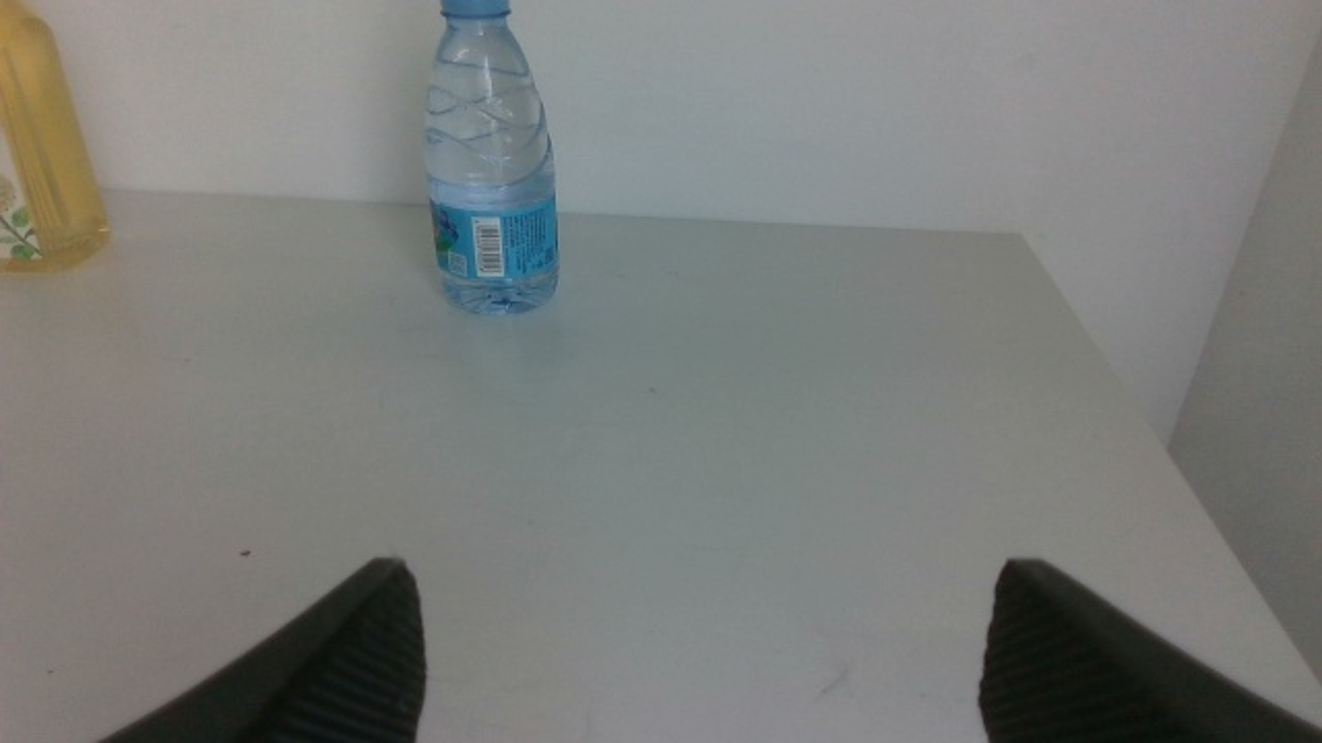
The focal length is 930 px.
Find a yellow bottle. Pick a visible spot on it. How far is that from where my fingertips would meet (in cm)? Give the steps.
Where the fingertips would meet: pixel (705, 627), depth: about 11.9 cm
Yellow bottle: pixel (42, 153), depth: about 53.6 cm
Ahead = object depth - fingertip depth = 53.6 - 11.9 = 41.7 cm
Right of the fingertips: about -35.4 cm
Down from the fingertips: about -15.9 cm
Distance = sqrt(ahead^2 + right^2 + down^2) = sqrt(41.7^2 + (-35.4)^2 + (-15.9)^2) = 57.0 cm
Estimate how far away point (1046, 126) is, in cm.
59.9
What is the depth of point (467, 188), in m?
0.480
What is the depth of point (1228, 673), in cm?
31.1
